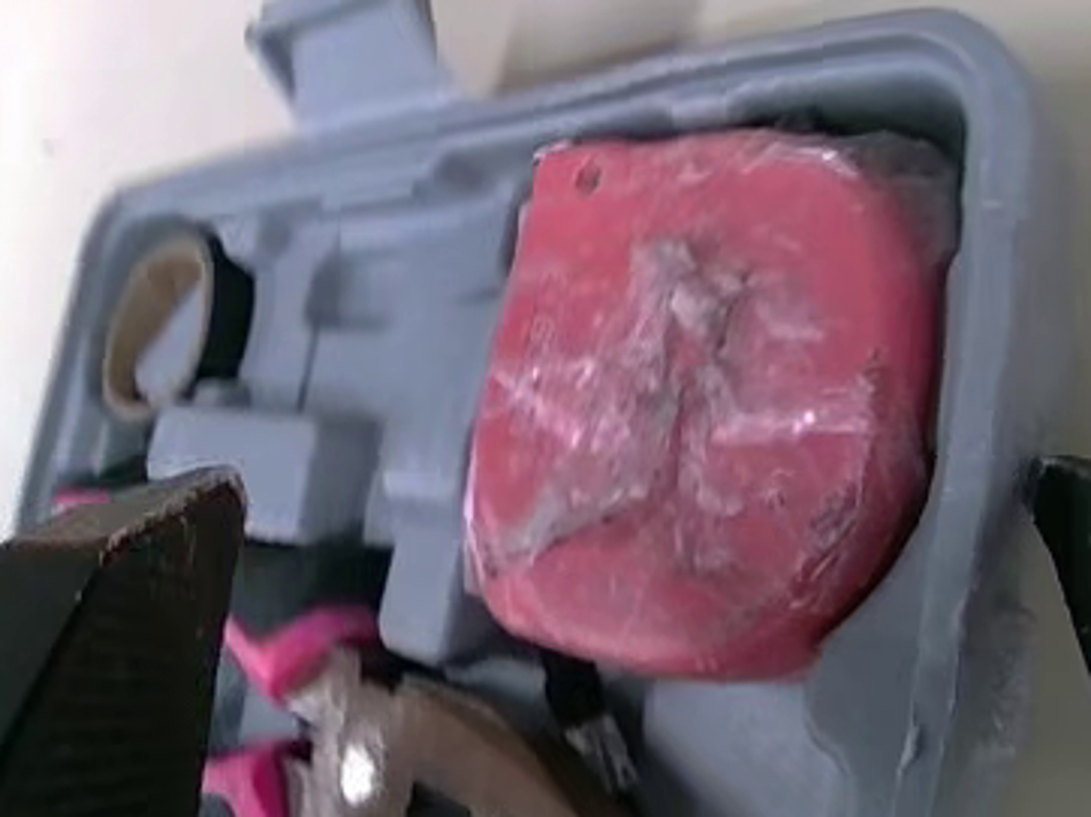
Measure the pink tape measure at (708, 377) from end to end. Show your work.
Actual span ≈ 5.4 cm
Endpoints: (678, 677), (733, 131)
Span in the image = sqrt((733 - 678)^2 + (677 - 131)^2) = 549 px
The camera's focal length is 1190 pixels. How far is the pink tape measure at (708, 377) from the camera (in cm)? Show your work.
Depth = focal length * actual span / span in the image = 1190 * 5.4 / 549 = 11.7 cm
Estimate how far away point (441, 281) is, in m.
0.173
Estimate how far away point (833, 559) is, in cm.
10.0
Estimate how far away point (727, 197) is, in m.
0.118
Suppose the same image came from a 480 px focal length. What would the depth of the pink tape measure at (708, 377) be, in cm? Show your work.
Depth = focal length * actual span / span in the image = 480 * 5.4 / 549 = 4.7 cm
